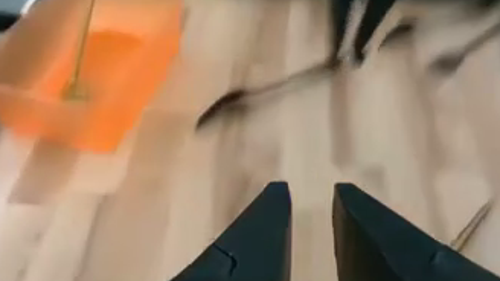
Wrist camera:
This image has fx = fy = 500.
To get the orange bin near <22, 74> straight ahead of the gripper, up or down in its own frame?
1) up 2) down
2
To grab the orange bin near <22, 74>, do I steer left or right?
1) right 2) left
2
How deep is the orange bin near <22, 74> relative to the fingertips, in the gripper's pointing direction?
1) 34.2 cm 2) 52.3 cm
1
